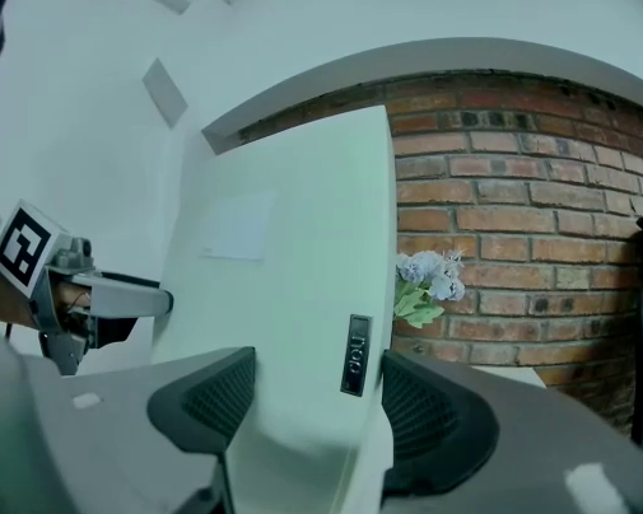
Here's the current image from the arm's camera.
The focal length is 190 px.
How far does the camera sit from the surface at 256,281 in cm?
~10.5 cm

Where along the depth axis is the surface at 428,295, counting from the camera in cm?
~31.9 cm

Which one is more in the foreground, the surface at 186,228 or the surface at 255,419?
the surface at 255,419

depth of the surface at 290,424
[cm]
~7.6 cm

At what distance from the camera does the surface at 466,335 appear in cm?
~34.7 cm

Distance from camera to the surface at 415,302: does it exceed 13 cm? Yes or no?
yes

